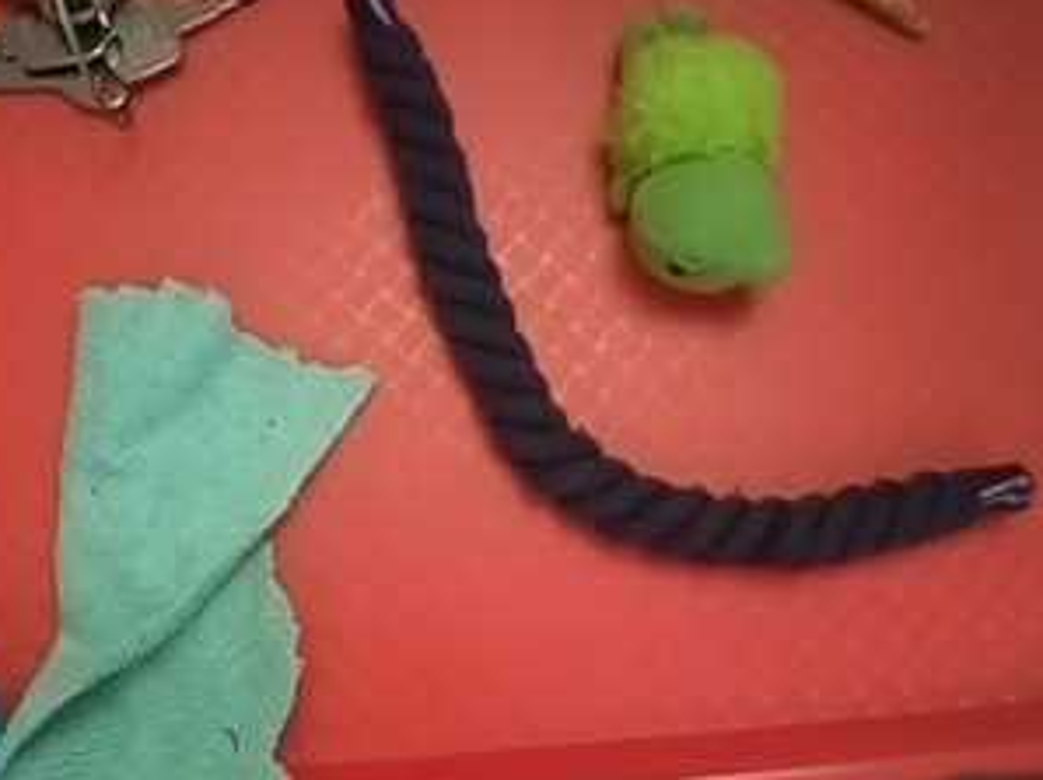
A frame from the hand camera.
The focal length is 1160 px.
How broad is the toy at (694, 141)?
A: 20 millimeters
B: 11 millimeters
C: 6 millimeters
D: 38 millimeters
=> D: 38 millimeters
Compute the depth of the toy at (694, 141) in camera coordinates.
A: 457 millimeters
B: 259 millimeters
=> B: 259 millimeters
